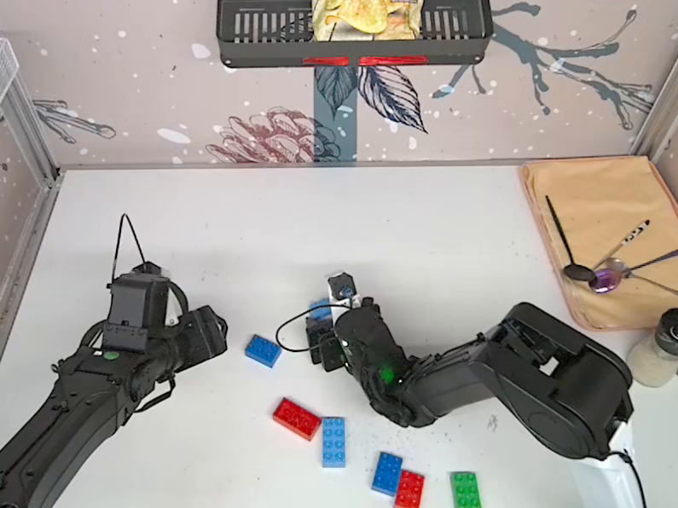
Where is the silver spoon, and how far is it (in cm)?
(621, 265), 105.3 cm
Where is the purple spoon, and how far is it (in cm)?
(605, 281), 104.8 cm
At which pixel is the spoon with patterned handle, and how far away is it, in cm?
(635, 233), 110.5 cm
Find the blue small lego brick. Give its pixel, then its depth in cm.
(386, 476), 83.4 cm
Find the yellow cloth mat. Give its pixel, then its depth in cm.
(630, 250), 108.8 cm
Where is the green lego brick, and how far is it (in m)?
(466, 497), 0.817 m
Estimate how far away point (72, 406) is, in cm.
55.6
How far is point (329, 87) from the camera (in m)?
1.168
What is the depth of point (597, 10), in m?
1.055
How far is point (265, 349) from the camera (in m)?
0.956
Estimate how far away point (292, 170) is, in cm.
127.5
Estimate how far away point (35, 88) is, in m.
1.147
